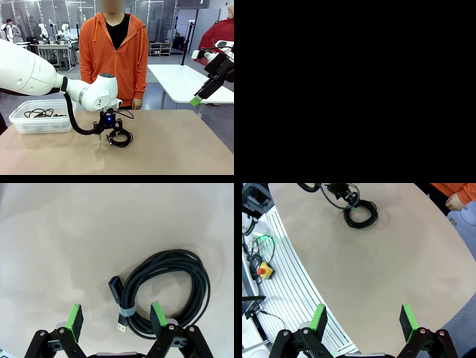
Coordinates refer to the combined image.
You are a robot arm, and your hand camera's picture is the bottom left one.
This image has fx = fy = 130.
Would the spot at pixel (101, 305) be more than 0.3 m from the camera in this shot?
No
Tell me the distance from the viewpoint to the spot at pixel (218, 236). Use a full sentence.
Judging by eye, the spot at pixel (218, 236) is 0.141 m from the camera.
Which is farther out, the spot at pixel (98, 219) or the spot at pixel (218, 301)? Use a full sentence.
Comparing the spot at pixel (218, 301) and the spot at pixel (98, 219), the more distant object is the spot at pixel (218, 301).
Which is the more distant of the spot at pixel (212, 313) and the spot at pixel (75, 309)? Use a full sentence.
Between the spot at pixel (212, 313) and the spot at pixel (75, 309), the object deeper in the scene is the spot at pixel (212, 313).
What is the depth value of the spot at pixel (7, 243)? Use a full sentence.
From where the picture was taken, the spot at pixel (7, 243) is about 0.141 m away.
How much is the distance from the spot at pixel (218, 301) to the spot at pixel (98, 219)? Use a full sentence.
Between the spot at pixel (218, 301) and the spot at pixel (98, 219), the distance is 0.227 m.
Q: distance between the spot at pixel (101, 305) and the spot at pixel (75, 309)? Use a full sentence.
Measured point to point, the spot at pixel (101, 305) and the spot at pixel (75, 309) are 0.050 m apart.
